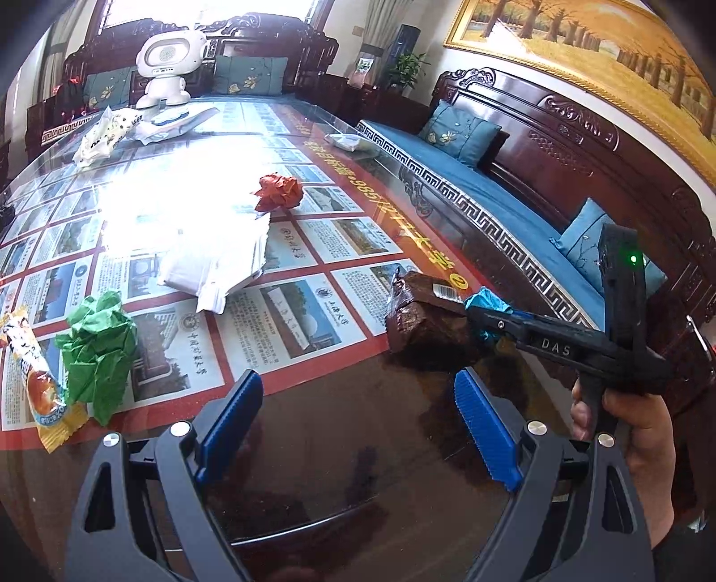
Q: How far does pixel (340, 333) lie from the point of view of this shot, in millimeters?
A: 195
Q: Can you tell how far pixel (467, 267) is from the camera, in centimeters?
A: 32.3
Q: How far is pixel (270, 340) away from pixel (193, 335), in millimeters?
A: 53
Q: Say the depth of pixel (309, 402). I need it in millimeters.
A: 153
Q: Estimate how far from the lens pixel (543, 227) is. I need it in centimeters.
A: 100.1
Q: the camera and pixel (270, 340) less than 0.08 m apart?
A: no
